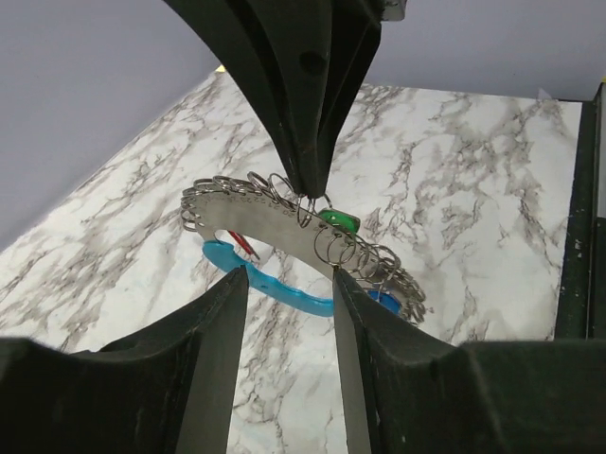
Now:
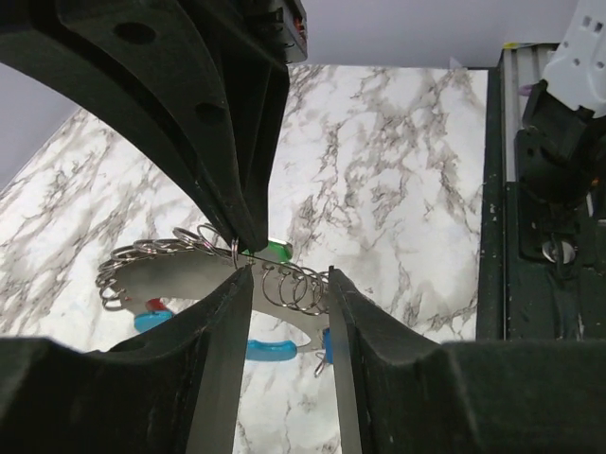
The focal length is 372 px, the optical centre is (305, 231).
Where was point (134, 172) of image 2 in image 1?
[209, 169]
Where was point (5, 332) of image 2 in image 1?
[74, 297]
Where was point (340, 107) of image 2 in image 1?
[416, 127]
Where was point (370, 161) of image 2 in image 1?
[444, 181]
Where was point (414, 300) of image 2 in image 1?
[479, 327]
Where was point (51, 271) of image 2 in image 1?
[122, 249]
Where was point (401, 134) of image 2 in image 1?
[479, 158]
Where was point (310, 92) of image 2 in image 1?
[387, 111]
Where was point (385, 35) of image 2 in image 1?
[471, 62]
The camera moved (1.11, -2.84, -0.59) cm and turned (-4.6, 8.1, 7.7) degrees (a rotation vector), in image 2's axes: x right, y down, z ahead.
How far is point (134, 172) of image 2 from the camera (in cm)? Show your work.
Match in image 1: (209, 169)
Lens distortion: small
Corrected for the turn = (209, 169) rotated by (4.6, -8.1, -7.7) degrees = (138, 152)
Parallax in y = 152 − 172 = -20 px
Pixels from centre = 152 − 231 = -79 px
Depth = (focal length × move down − pixels from centre × move ahead) / parallax = (372 × (-2.84) − (-79) × (-0.59)) / (-20) = (-1056.48 − 46.61) / (-20) = -1103.09 / (-20) = 55.2 cm
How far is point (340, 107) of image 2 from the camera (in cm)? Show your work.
Match in image 1: (416, 127)
Lens distortion: small
Corrected for the turn = (416, 127) rotated by (4.6, -8.1, -7.7) degrees = (346, 87)
Parallax in y = 87 − 107 = -20 px
Pixels from centre = 87 − 231 = -144 px
Depth = (focal length × move down − pixels from centre × move ahead) / parallax = (372 × (-2.84) − (-144) × (-0.59)) / (-20) = (-1056.48 − 84.96) / (-20) = -1141.44 / (-20) = 57.1 cm
